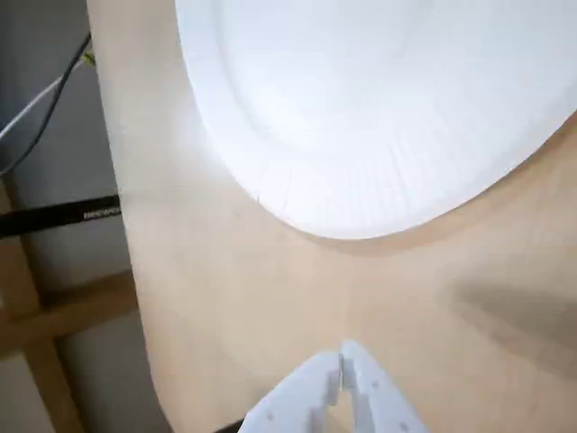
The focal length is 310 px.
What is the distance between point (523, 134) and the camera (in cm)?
7.2

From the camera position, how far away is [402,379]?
0.120m

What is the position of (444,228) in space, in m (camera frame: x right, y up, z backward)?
(0.056, 0.003, -0.096)

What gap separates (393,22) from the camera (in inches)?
3.70

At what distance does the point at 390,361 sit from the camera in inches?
4.82

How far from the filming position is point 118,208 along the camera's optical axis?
36.3cm

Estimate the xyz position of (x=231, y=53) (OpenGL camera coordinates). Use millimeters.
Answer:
(-15, 88, -151)

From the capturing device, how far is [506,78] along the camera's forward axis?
0.241 feet

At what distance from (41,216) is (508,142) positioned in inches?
14.35

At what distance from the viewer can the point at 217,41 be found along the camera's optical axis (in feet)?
0.507

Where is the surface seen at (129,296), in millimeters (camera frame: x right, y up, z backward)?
(-290, -128, -677)

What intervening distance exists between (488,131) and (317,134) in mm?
60

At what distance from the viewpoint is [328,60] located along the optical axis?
4.54 inches

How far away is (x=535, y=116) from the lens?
2.77 inches

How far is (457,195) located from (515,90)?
27 millimetres
